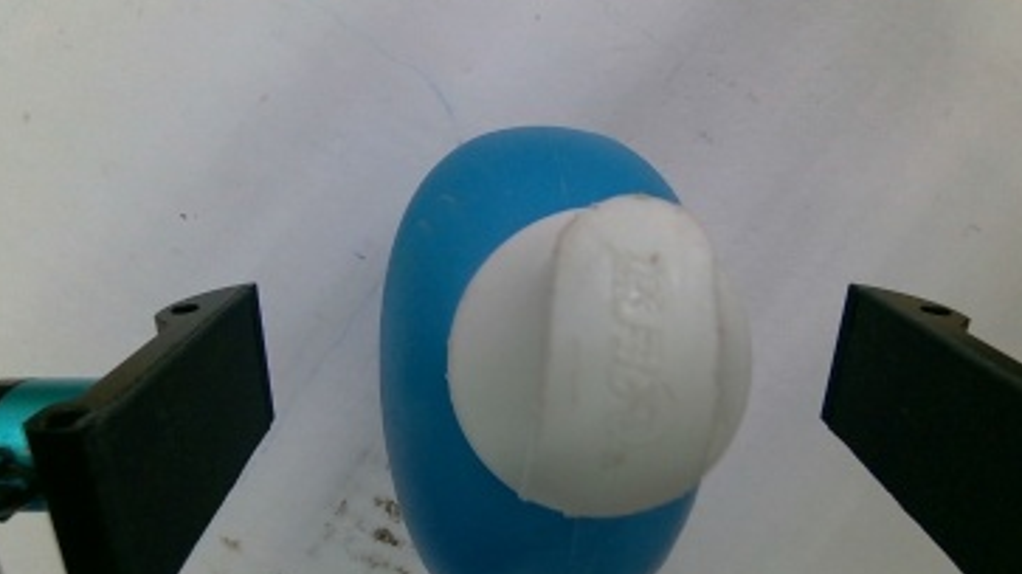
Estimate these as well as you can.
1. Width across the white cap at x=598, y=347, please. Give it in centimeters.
2.9
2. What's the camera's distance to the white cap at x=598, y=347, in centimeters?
5.5
